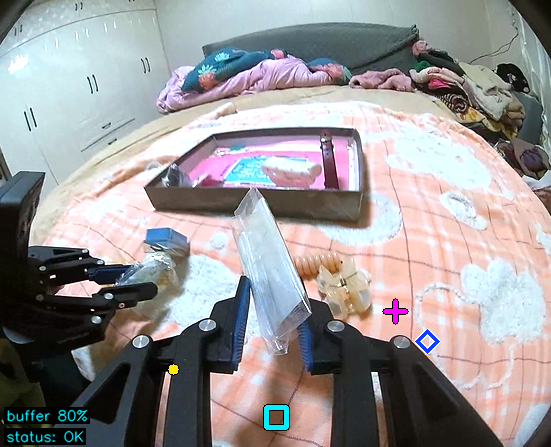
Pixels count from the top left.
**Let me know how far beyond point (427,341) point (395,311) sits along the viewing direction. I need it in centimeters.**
around 2.7 cm

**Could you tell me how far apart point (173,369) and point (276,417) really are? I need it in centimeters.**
around 10.3 cm

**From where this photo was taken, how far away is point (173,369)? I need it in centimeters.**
around 5.0 cm

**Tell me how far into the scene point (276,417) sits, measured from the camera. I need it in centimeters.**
around 10.2 cm

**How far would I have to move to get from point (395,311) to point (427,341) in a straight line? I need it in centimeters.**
around 3.8 cm

